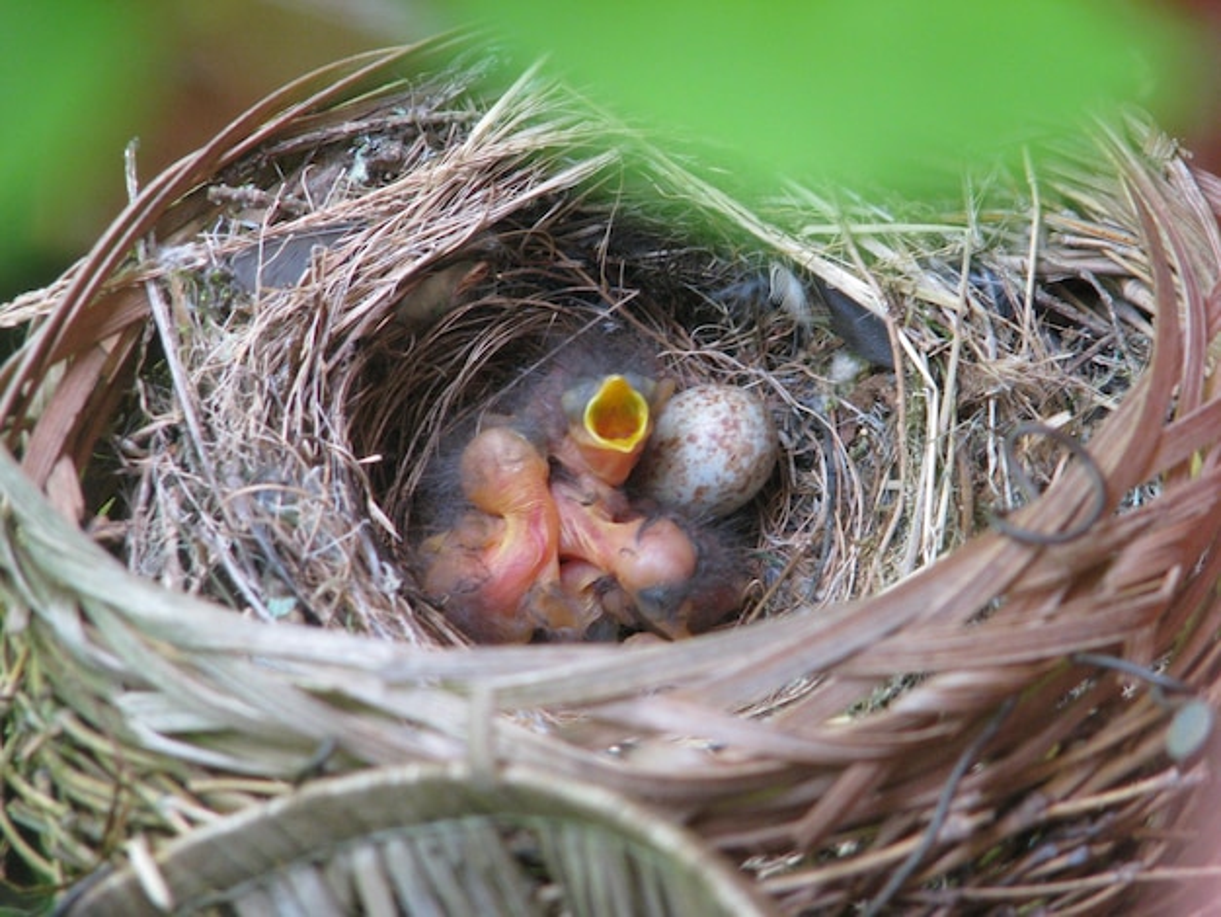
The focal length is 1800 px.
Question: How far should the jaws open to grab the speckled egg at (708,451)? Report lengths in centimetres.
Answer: 1.5cm.

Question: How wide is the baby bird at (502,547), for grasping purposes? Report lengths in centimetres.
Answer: 1.6cm.

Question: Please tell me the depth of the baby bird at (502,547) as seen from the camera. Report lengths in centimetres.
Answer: 20.6cm.

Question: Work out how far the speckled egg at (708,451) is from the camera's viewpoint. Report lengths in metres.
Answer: 0.213m.

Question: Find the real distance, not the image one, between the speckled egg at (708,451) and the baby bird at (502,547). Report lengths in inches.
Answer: 1.1in.

